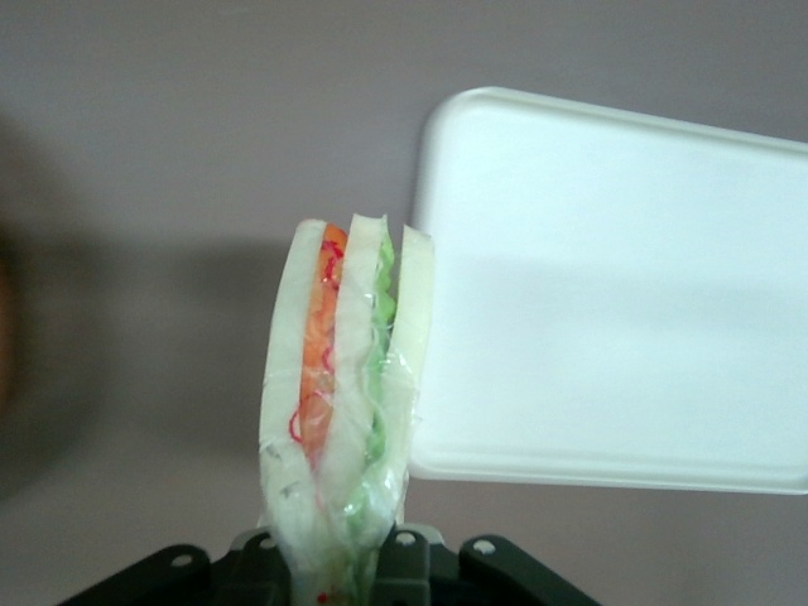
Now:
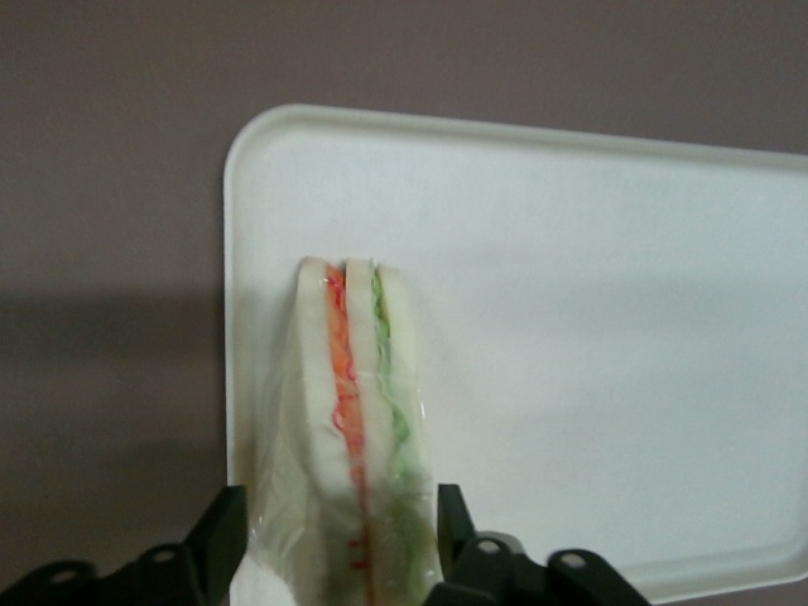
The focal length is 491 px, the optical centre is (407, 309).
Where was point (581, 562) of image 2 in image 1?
on the gripper
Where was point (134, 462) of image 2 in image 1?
hidden
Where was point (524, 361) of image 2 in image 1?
[614, 293]
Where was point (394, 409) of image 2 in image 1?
moved
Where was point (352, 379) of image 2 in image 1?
moved
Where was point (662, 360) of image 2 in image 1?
[721, 307]
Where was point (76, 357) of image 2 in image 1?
hidden
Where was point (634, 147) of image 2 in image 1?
[727, 136]
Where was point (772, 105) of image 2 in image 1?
out of view
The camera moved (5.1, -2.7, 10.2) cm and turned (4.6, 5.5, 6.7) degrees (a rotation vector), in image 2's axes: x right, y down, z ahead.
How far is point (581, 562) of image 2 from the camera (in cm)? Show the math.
In image 1: it moves with the camera, so can't triangulate
Depth: about 10.3 cm
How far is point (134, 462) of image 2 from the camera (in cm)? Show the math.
In image 1: hidden, so can't triangulate
Depth: about 22.7 cm
